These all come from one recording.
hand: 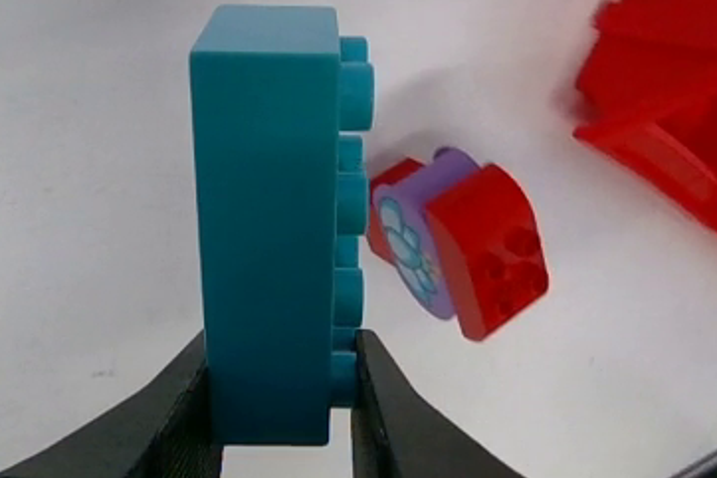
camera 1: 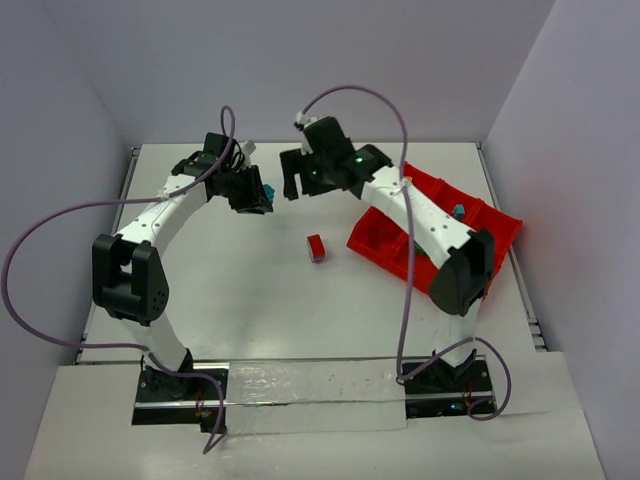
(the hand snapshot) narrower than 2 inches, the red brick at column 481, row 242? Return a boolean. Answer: False
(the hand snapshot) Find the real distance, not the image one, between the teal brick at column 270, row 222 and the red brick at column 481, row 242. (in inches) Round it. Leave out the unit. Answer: 7
